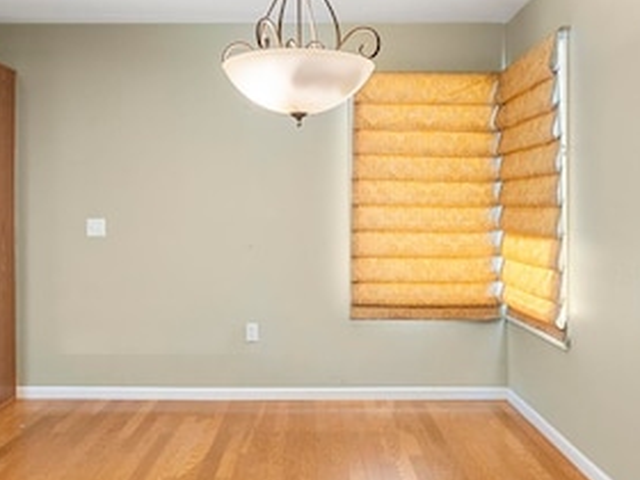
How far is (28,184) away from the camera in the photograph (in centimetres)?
419

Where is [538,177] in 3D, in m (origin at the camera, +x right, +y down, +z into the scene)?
(1.14, -0.33, 3.50)

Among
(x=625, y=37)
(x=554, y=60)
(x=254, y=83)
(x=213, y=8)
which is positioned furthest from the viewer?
(x=213, y=8)

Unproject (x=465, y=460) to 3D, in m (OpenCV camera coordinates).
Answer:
(0.69, 1.05, 3.22)

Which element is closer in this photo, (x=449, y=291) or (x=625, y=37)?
(x=625, y=37)

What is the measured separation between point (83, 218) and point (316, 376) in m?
1.79

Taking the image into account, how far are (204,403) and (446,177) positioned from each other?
81.7 inches

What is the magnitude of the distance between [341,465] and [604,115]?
196 centimetres

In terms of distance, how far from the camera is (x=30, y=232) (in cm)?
420

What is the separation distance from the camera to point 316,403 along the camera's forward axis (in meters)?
4.19

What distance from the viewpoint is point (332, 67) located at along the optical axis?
2084mm

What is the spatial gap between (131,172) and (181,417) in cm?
154

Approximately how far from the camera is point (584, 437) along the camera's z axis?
3.09m

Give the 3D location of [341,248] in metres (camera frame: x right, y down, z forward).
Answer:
(0.13, 0.05, 4.23)

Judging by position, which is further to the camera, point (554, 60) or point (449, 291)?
point (449, 291)

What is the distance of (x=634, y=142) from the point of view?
2.61 meters

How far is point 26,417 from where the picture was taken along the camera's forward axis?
3.86 meters

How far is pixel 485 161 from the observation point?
4.19 metres

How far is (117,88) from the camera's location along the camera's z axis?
417 centimetres

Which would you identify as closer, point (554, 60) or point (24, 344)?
point (554, 60)

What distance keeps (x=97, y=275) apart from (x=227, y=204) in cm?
95

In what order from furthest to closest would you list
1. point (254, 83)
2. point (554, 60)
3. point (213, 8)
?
point (213, 8), point (554, 60), point (254, 83)

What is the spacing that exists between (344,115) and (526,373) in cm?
190
